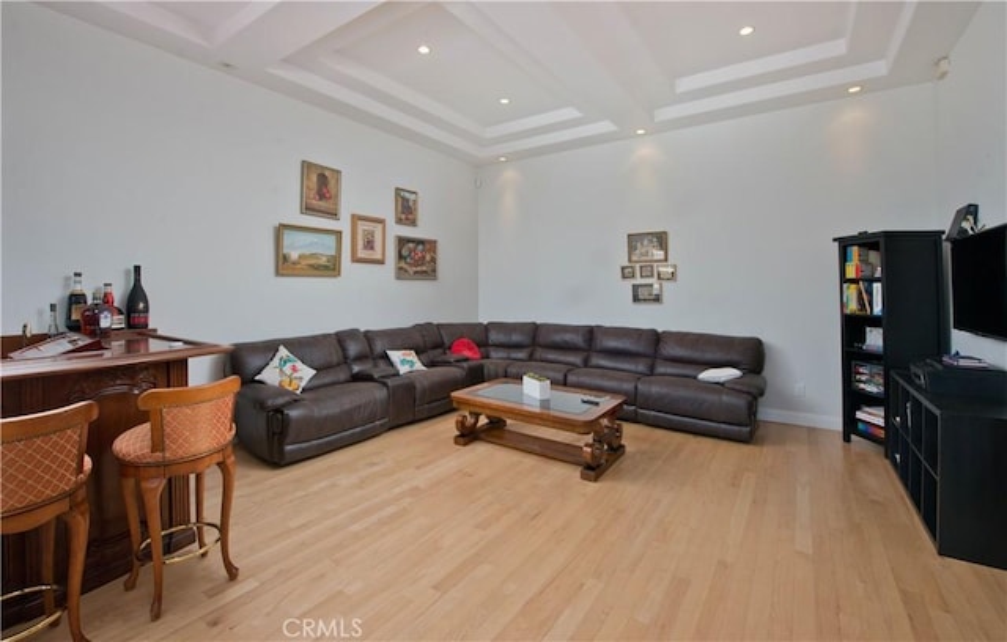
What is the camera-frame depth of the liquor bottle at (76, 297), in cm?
285.9
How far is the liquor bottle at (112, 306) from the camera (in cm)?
298.7
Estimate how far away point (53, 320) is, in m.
2.787
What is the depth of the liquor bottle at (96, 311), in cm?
282.0
